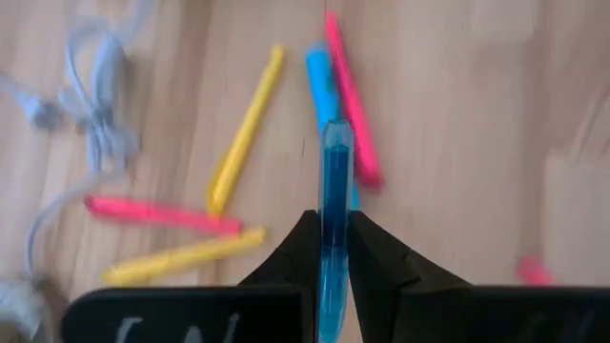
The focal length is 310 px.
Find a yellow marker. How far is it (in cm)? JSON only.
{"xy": [221, 189], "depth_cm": 22.6}
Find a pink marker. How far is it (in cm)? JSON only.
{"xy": [369, 175], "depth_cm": 20.5}
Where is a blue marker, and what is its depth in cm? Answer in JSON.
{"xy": [337, 136], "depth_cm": 9.2}
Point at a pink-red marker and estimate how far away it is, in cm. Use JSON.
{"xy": [111, 208], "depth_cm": 24.4}
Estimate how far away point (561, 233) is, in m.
0.189
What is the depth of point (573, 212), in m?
0.189
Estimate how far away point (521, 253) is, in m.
0.191
